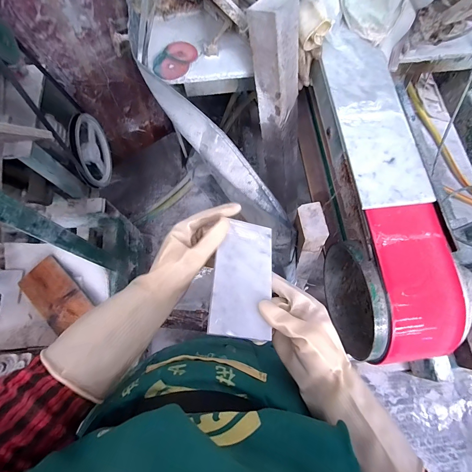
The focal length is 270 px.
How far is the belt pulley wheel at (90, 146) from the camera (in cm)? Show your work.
Endpoints: (76, 114), (107, 186)
Physical span ~ 23.9 cm
Span in the image = sqrt((107 - 76)**2 + (186 - 114)**2) = 78 px
Distance = focal length * physical span / span in the image = 270 * 23.9 / 78 = 82.7 cm
